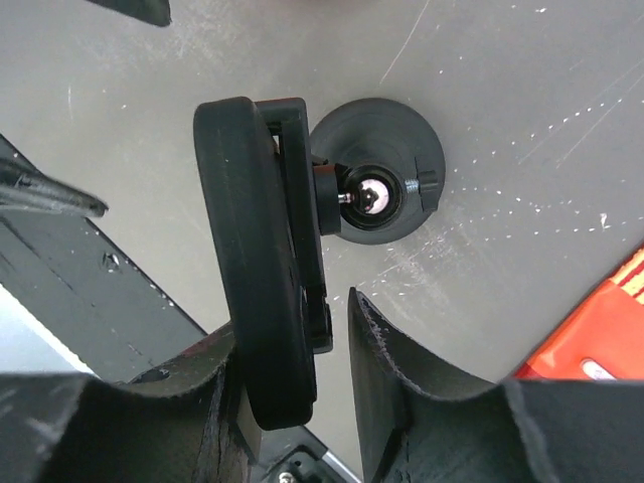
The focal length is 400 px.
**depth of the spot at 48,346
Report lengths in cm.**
38.9

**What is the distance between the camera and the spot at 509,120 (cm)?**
29.5

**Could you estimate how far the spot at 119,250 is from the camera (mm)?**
361

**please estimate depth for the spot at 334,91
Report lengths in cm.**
30.7

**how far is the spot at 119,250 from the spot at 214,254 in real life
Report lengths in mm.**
93

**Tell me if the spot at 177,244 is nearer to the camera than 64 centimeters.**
yes

